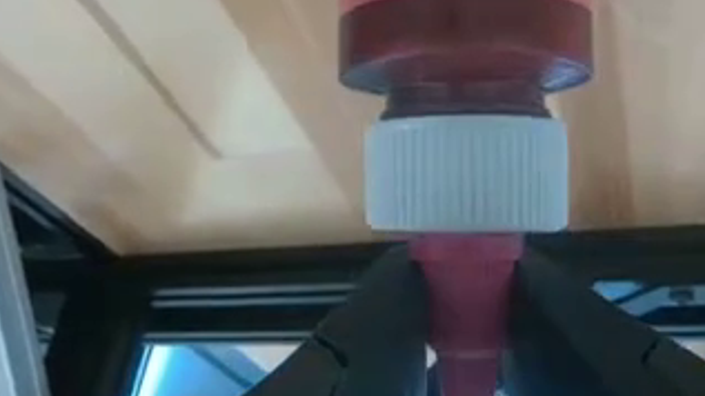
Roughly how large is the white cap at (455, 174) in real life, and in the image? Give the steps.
True span ≈ 2.7 cm
Edges: (365, 174), (568, 174)
Span in the image = 568 − 365 = 203 px
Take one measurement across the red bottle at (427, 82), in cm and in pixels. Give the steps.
True span ≈ 3.1 cm
Edges: (345, 82), (579, 82)
Span in the image = 579 − 345 = 234 px
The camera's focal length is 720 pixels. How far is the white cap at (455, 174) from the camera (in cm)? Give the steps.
Distance from the camera = focal length × true span / span in the image = 720 × 2.7 / 203 = 9.6 cm
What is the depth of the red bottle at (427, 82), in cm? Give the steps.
Distance from the camera = focal length × true span / span in the image = 720 × 3.1 / 234 = 9.5 cm
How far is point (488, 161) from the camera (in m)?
0.09
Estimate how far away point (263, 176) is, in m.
0.29
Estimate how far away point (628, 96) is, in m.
0.23
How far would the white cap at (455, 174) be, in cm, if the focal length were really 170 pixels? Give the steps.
Distance from the camera = focal length × true span / span in the image = 170 × 2.7 / 203 = 2.3 cm
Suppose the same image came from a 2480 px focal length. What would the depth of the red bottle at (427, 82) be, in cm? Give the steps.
Distance from the camera = focal length × true span / span in the image = 2480 × 3.1 / 234 = 32.9 cm
